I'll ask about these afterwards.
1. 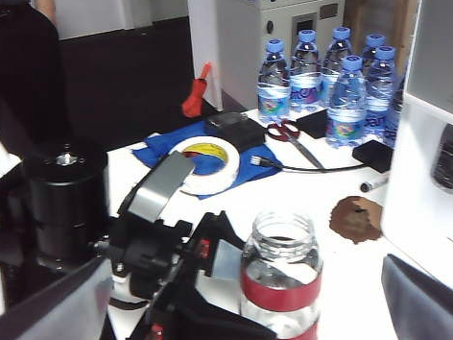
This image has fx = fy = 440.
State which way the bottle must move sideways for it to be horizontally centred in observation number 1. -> left
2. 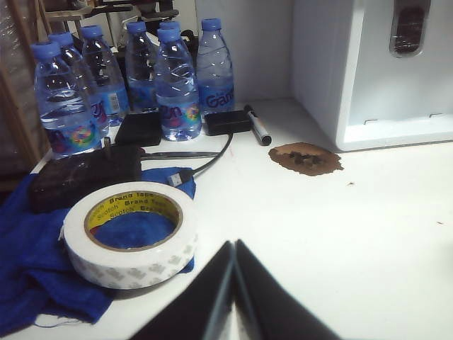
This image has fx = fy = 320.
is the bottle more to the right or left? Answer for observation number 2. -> left
